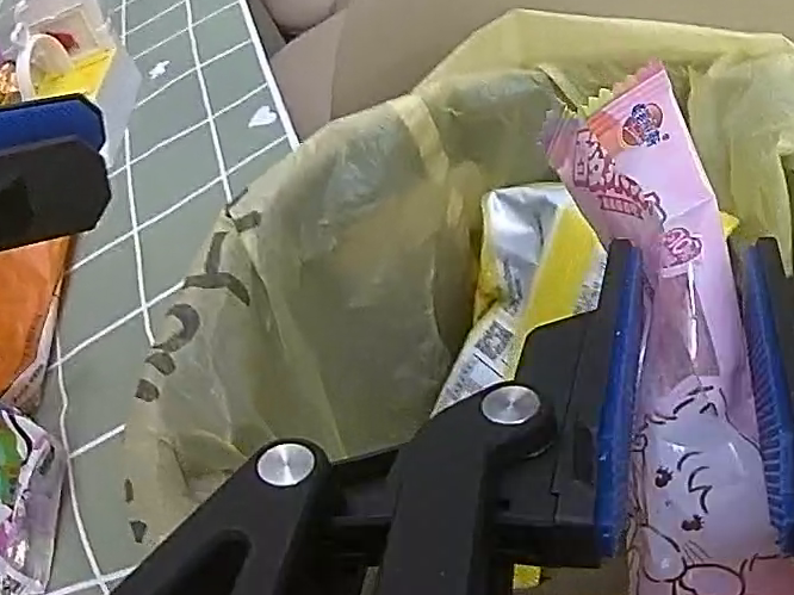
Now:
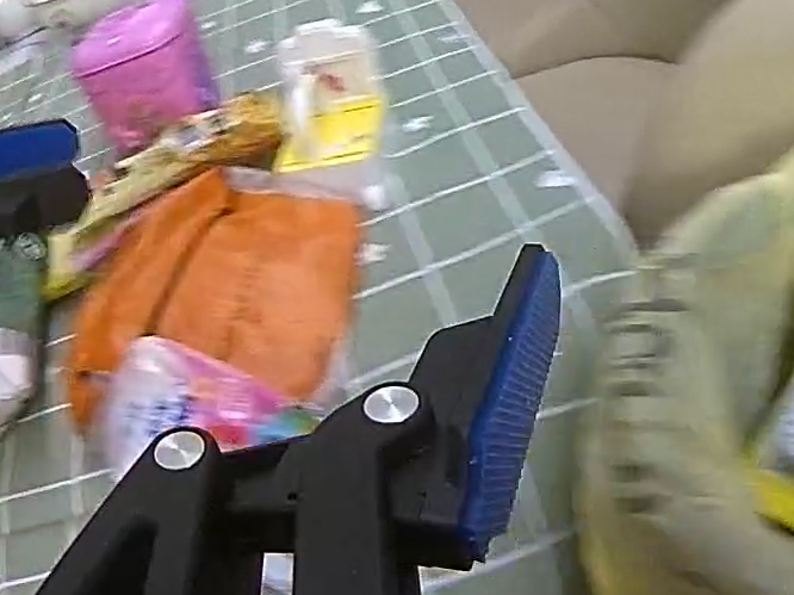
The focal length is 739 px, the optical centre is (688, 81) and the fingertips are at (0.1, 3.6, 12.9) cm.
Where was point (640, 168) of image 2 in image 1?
[334, 95]
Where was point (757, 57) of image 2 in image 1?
out of view
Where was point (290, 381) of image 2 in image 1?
[1, 366]
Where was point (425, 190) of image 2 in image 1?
[146, 143]
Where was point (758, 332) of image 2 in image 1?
[401, 304]
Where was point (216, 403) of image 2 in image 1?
out of view
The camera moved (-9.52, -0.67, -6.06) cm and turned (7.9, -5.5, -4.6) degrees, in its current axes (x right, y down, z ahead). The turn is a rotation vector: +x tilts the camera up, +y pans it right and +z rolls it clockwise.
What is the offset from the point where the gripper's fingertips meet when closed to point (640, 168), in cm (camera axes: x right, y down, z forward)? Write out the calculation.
In image 1: (334, 95)
Lens distortion: too large to triangulate
Depth by eye ≈ 34.6 cm
Right of the camera = (x - centre x) × depth / focal length = (640 - 688) × 34.6 / 739 = -2.2 cm
Down from the camera = (y - centre y) × depth / focal length = (168 - 81) × 34.6 / 739 = 4.1 cm
Offset = (right, down, depth) - fingertips = (-2.2, 4.1, 34.6) - (0.1, 3.6, 12.9) = (-2.3, 0.5, 21.7) cm
Between the fingers? no
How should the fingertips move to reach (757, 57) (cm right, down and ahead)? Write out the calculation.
In image 1: out of view, so can't triangulate
Depth by eye ≈ 31.9 cm
Right of the camera = (x - centre x) × depth / focal length = (757 - 688) × 31.9 / 739 = 3.0 cm
Down from the camera = (y - centre y) × depth / focal length = (57 - 81) × 31.9 / 739 = -1.0 cm
Offset = (right, down, depth) - fingertips = (3.0, -1.0, 31.9) - (0.1, 3.6, 12.9) = (2.9, -4.6, 19.0) cm
Between the fingers? no
